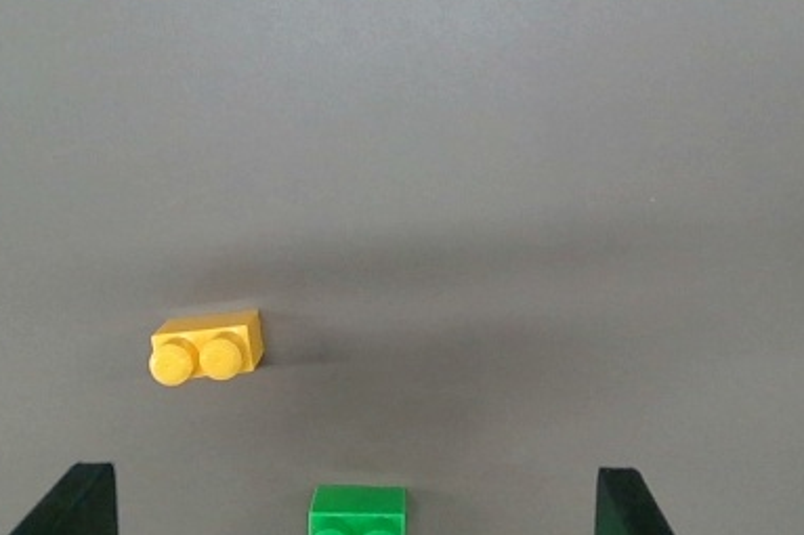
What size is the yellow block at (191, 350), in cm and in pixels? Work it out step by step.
True size: about 6.6 cm
Edges: (152, 355), (260, 342)
Size in pixels = sqrt((260 - 152)^2 + (355 - 342)^2) = 109 px
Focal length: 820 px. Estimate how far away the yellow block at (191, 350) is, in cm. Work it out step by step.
Distance = focal length * true size / size in pixels = 820 * 6.6 / 109 = 49.7 cm
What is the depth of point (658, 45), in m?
0.531
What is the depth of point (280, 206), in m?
0.543
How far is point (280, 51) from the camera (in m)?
0.531
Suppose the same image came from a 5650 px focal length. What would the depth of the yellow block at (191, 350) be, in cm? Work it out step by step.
Distance = focal length * true size / size in pixels = 5650 * 6.6 / 109 = 342.1 cm
